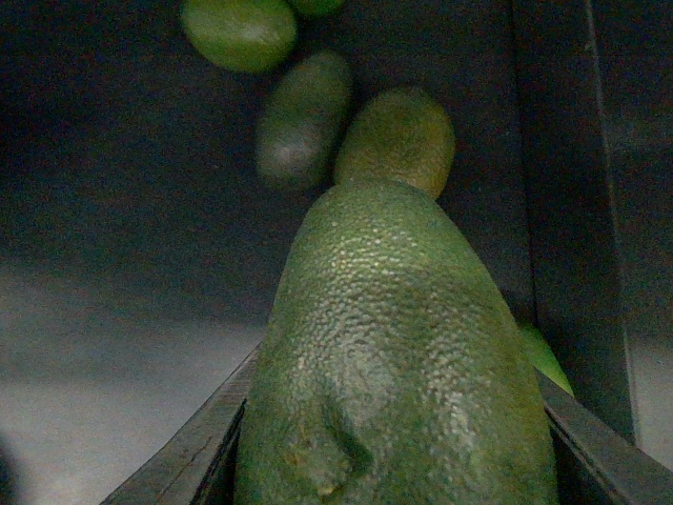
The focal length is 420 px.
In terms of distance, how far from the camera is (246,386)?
0.237ft

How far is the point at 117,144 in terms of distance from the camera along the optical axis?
1.061ft

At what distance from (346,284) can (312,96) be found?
0.718 feet

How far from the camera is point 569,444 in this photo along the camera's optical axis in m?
0.066

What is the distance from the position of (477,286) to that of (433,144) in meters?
0.192

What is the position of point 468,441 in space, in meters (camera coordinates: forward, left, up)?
(0.054, -0.017, -0.024)

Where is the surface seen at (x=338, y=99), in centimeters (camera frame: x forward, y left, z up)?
(26.3, -0.1, 10.0)

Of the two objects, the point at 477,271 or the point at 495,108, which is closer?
the point at 477,271

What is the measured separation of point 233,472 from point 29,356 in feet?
0.987

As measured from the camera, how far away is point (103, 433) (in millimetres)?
272

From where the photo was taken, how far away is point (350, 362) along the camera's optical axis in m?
0.059

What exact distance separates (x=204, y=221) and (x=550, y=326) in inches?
9.44

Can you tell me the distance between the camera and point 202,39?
284mm

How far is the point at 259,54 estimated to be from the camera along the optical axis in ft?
0.944

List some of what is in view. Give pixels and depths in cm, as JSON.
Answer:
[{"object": "dull green avocado", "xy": [395, 347], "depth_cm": 5.9}]

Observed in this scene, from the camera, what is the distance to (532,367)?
0.226ft

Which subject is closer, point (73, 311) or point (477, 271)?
point (477, 271)
